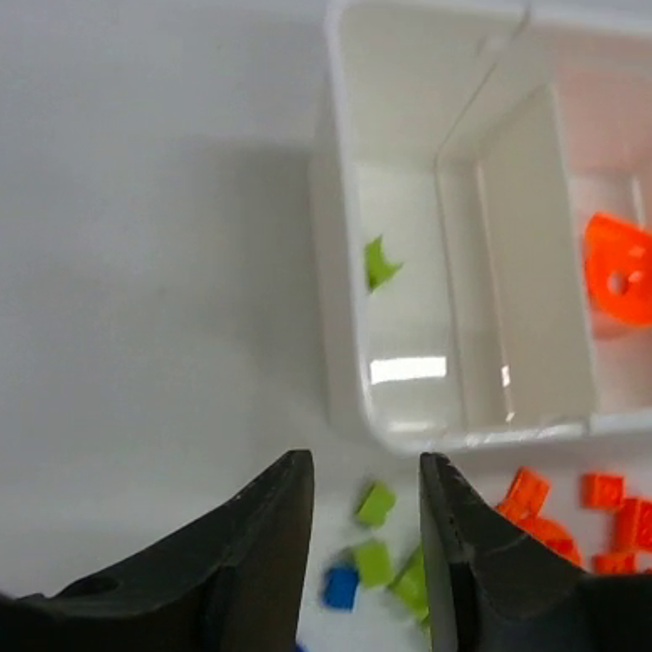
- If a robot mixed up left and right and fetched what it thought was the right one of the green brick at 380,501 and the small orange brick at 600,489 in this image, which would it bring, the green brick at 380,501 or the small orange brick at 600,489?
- The green brick.
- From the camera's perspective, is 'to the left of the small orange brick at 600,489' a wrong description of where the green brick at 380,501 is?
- No.
